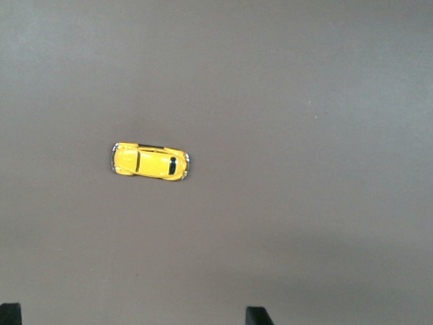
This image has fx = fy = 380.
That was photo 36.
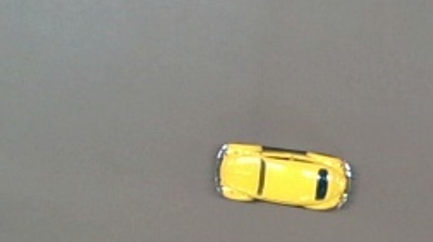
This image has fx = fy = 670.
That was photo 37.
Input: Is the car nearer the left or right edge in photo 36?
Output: Left
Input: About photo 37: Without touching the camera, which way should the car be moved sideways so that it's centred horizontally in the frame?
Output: Left
